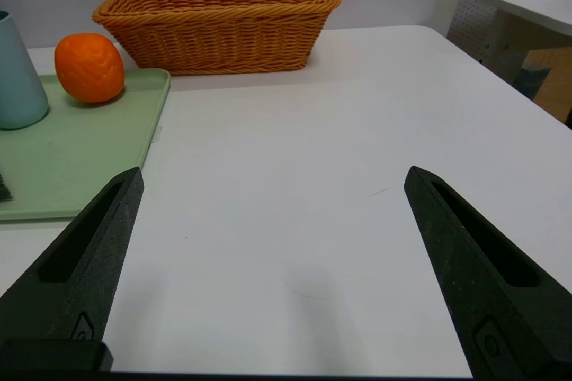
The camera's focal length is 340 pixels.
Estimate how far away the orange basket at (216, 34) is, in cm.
41.0
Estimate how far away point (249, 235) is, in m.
0.24
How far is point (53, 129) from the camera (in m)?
0.36
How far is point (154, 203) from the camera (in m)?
0.28
